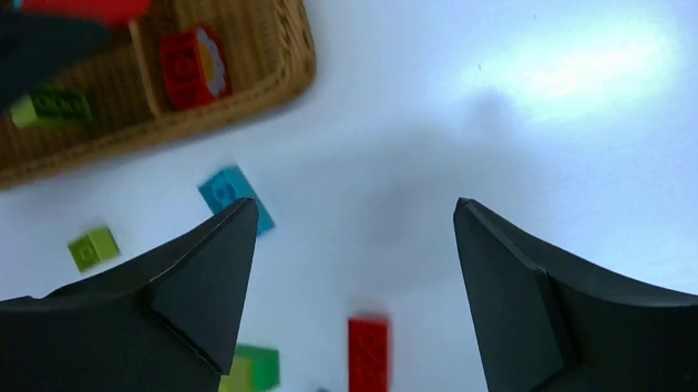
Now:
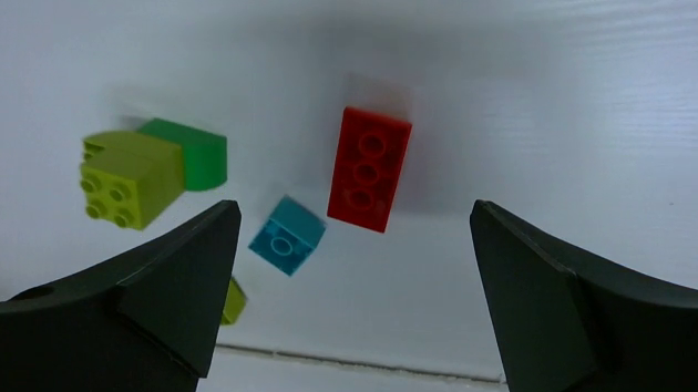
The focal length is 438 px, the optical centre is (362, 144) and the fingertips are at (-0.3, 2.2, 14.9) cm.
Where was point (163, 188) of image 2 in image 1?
out of view
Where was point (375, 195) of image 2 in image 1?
[375, 374]
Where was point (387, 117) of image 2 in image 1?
[374, 321]
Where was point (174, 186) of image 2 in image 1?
[246, 391]
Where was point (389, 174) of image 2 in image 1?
[381, 358]
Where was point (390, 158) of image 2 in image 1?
[380, 348]
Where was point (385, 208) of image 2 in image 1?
[382, 381]
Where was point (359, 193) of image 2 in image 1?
[365, 374]
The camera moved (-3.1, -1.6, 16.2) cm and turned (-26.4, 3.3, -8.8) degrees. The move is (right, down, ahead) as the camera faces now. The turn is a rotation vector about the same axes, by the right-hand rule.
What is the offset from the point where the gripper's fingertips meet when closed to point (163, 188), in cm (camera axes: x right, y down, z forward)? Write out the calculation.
In image 1: out of view, so can't triangulate
Estimated depth ≈ 22.8 cm
Right of the camera = (x − centre x) × depth / focal length = (163 − 362) × 22.8 / 438 = -10.4 cm
Down from the camera = (y − centre y) × depth / focal length = (188 − 144) × 22.8 / 438 = 2.3 cm
From the fingertips = (right, down, depth) − fingertips = (-10.4, 2.3, 22.8) − (-0.3, 2.2, 14.9) = (-10.1, 0.1, 7.9) cm
Between the fingers? no
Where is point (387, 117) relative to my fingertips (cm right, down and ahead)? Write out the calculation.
In image 1: (374, 321)
Lens distortion: small
Corrected for the turn = (374, 321) rotated by (26.4, -3.3, 8.8) degrees = (338, 109)
Parallax in x = 338 − 387 = -49 px
Pixels from centre = 338 − 362 = -24 px
Depth = (focal length × move right − pixels from centre × move ahead) / parallax = (438 × (-3.1) − (-24) × 16.2) / (-49) = (-1357.8 − (-388.8)) / (-49) = -969 / (-49) = 19.8 cm
Right of the camera = (x − centre x) × depth / focal length = (387 − 362) × 19.8 / 438 = 1.1 cm
Down from the camera = (y − centre y) × depth / focal length = (117 − 144) × 19.8 / 438 = -1.2 cm
From the fingertips = (right, down, depth) − fingertips = (1.1, -1.2, 19.8) − (-0.3, 2.2, 14.9) = (1.4, -3.4, 4.9) cm
Between the fingers? no
